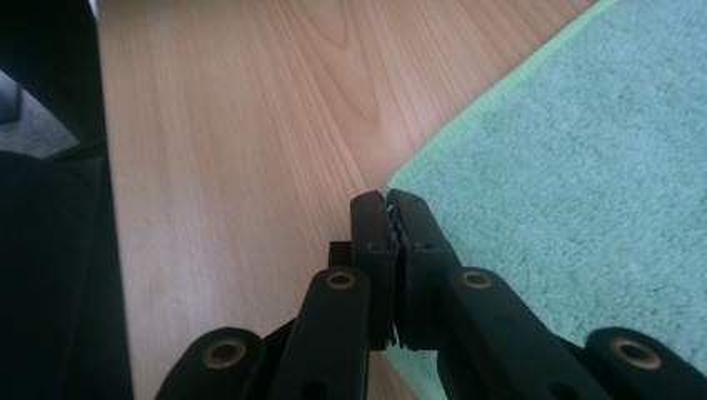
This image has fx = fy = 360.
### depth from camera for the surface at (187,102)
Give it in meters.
0.146 meters

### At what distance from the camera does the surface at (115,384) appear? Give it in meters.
0.122 meters

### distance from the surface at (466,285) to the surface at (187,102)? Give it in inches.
5.1 inches

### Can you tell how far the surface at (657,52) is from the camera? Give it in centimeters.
14.1 centimeters

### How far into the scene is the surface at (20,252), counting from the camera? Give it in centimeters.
14.1 centimeters

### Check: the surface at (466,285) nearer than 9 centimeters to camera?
Yes

